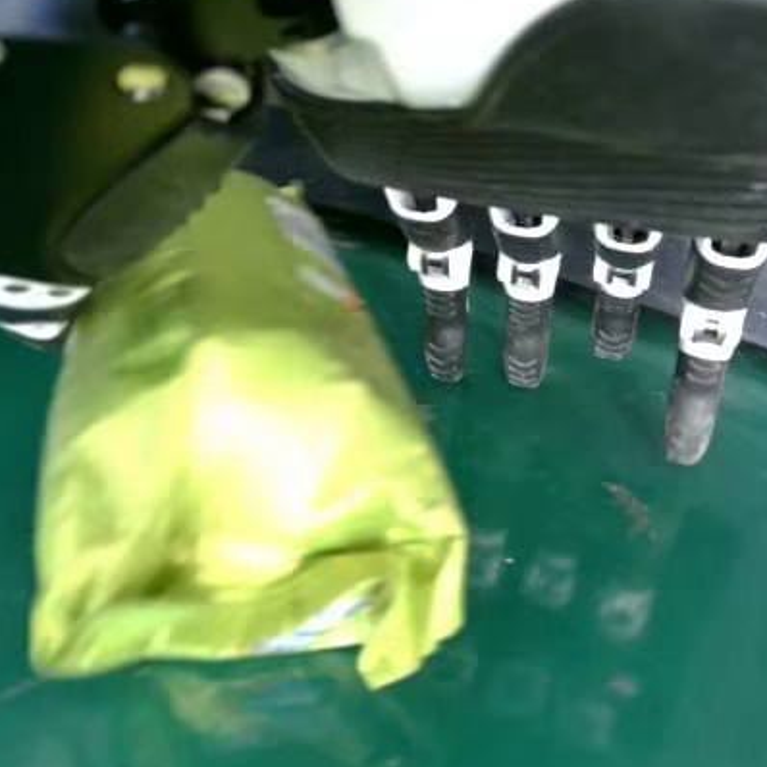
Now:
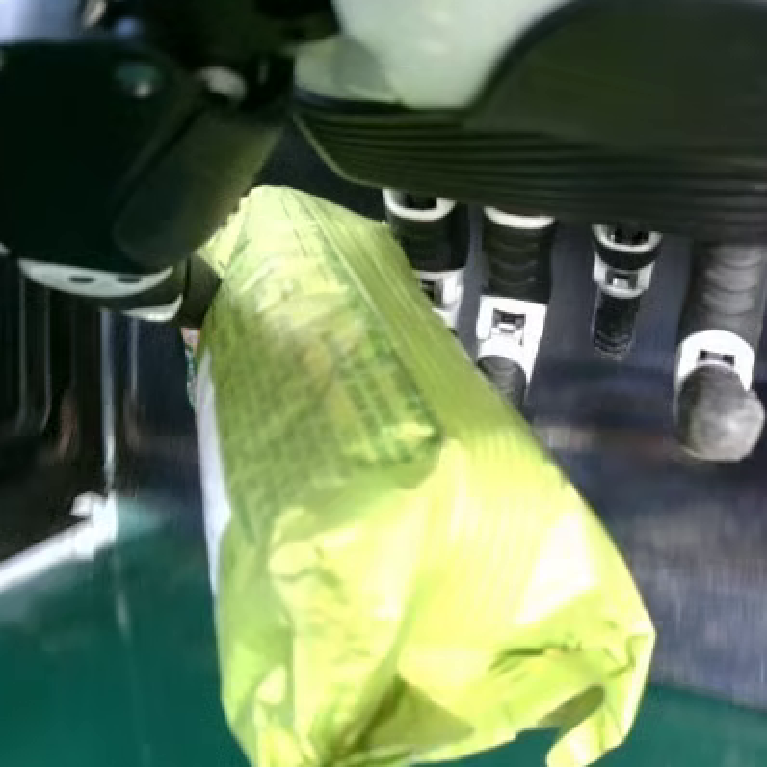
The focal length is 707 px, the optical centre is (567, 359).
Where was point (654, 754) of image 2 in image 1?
[655, 369]
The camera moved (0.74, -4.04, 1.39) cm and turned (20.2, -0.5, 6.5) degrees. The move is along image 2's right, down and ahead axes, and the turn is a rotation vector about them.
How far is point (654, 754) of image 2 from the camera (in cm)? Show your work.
In image 1: (655, 369)
Lens distortion: too large to triangulate
Depth ≈ 17.8 cm
